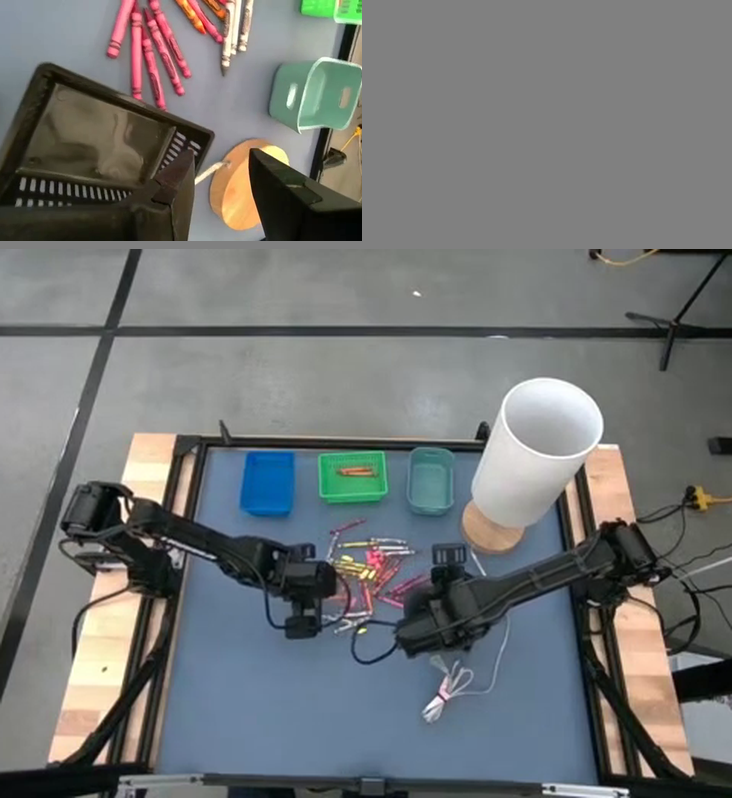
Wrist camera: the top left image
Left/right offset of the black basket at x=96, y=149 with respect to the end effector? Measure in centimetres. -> left by 11.1 centimetres
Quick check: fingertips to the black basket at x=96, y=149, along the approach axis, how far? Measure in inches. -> approx. 4.0 inches
